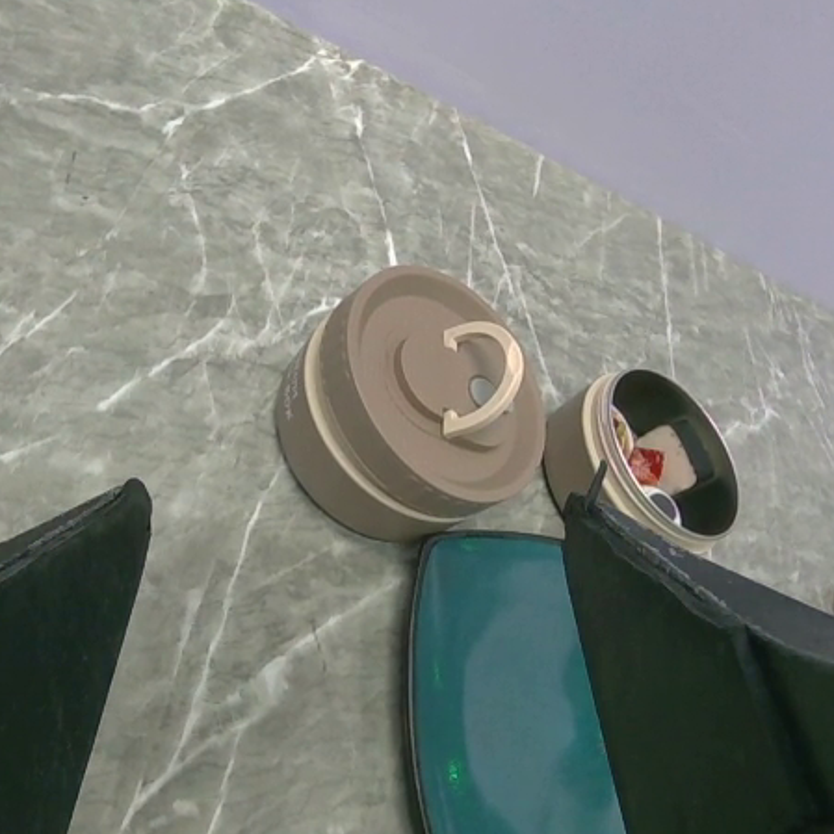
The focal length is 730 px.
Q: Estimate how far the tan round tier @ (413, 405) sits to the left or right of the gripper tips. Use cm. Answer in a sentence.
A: The arm's lateral step to align the jaws with the tan round tier @ (413, 405) is 1.8 centimeters right.
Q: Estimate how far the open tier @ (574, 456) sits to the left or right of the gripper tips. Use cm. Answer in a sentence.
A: The arm's lateral step to align the jaws with the open tier @ (574, 456) is 11.1 centimeters right.
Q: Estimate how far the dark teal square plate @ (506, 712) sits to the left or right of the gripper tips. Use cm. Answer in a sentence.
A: The arm's lateral step to align the jaws with the dark teal square plate @ (506, 712) is 6.1 centimeters right.
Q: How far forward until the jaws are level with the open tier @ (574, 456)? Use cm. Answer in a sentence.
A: Along the tool axis, the open tier @ (574, 456) sits beyond the tool tip by 16.2 centimeters.
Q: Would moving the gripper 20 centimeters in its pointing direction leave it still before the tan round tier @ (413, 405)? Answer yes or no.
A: No.
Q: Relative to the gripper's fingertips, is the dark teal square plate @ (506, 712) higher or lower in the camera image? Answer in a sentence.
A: The dark teal square plate @ (506, 712) is lower in the camera image.
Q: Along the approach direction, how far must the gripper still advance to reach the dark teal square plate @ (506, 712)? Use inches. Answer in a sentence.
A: Moving straight along its axis, the tool tip reaches the level of the dark teal square plate @ (506, 712) after 0.9 inches.
